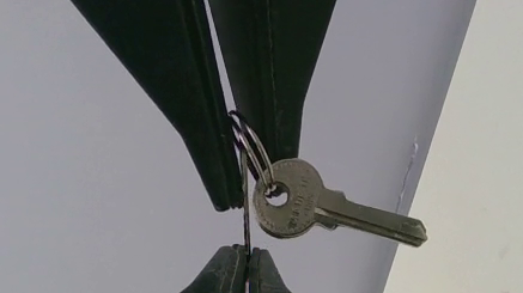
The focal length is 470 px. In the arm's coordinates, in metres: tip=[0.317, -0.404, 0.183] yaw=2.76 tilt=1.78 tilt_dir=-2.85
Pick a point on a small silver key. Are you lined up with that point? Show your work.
Small silver key: at (312, 205)
Spot straight below the gripper: right of the image
Gap right in the image ~ 0.019 m (measured parallel to the ground, though from here the point appears left of the landing spot)
Gap up in the image ~ -0.036 m
Image right, in the arm's axes = (cos(yaw), sin(yaw)) = (cos(2.76), sin(2.76)) = (-0.928, 0.372)
Image up, in the arm's axes = (-sin(yaw), cos(yaw)) = (-0.372, -0.928)
Move = gap right * image right + gap up * image up = 0.019 * (-0.928, 0.372) + (-0.036) * (-0.372, -0.928) = (-0.004, 0.040) m
Target = tip + move = (0.317, -0.404) + (-0.004, 0.040) = (0.313, -0.364) m
Distance to move = sqrt((-0.004)**2 + 0.040**2) = 0.040 m
Lined up (within 0.02 m)? 0.040 >= 0.02, so no
